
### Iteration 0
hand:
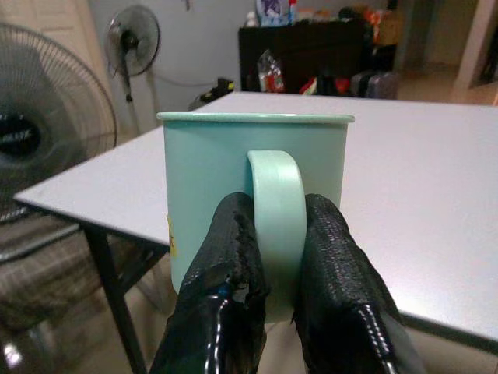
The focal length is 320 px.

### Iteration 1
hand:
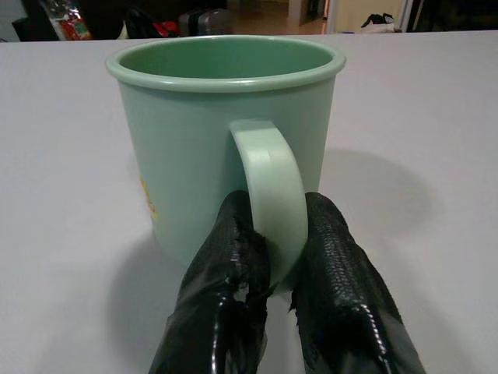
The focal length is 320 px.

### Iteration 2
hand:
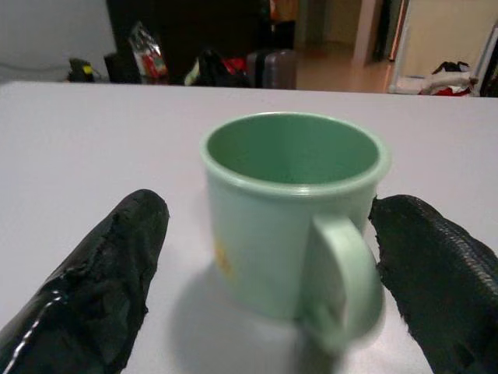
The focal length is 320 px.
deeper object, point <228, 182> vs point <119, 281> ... point <228, 182>
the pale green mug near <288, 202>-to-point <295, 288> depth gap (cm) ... 2.5
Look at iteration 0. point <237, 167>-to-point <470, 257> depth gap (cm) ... 19.8
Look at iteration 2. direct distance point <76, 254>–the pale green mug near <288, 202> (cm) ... 7.2
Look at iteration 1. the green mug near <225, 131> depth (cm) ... 9.0
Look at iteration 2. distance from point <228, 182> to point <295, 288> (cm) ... 5.8
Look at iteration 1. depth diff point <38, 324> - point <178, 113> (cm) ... 3.4
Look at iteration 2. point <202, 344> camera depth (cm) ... 14.7
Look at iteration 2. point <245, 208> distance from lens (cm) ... 12.6
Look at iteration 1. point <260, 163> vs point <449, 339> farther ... point <449, 339>
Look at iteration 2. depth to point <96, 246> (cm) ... 6.7
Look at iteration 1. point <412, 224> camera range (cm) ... 16.2
